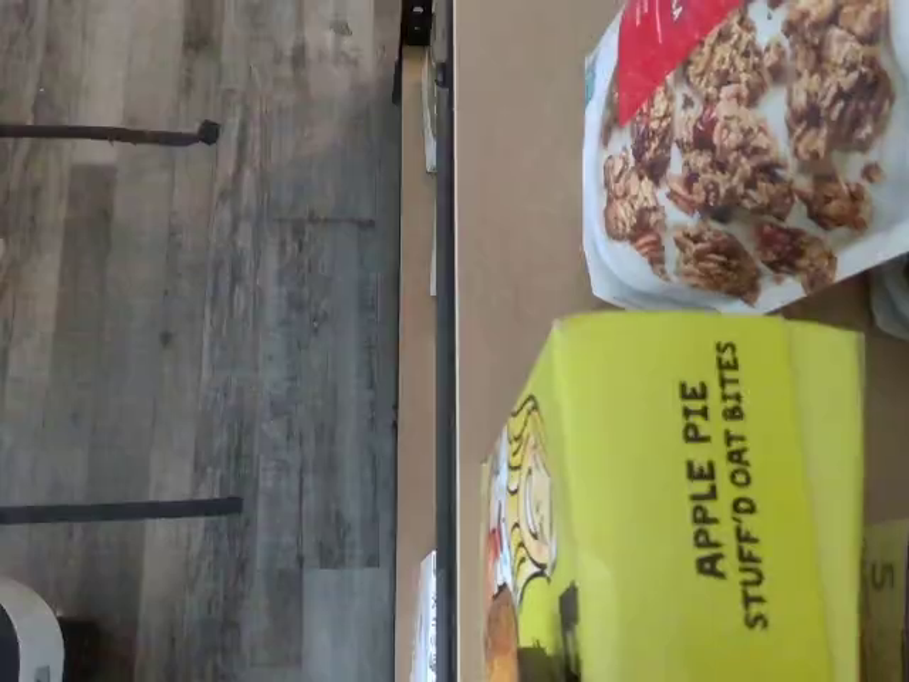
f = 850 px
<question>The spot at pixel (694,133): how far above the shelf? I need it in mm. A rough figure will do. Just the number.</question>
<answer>77</answer>
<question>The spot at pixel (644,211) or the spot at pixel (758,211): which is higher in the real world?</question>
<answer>spot at pixel (758,211)</answer>
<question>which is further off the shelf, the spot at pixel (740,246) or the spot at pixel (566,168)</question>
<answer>spot at pixel (740,246)</answer>
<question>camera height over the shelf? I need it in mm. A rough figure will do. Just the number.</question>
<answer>276</answer>
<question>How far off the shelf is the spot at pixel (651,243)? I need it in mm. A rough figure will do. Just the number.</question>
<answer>43</answer>
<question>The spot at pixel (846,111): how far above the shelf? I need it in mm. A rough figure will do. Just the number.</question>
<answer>118</answer>
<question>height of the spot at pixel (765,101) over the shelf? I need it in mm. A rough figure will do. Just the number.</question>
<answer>102</answer>
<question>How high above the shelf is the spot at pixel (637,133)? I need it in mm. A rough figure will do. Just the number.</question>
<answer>53</answer>
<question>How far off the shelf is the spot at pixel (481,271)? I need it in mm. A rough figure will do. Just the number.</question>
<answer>0</answer>
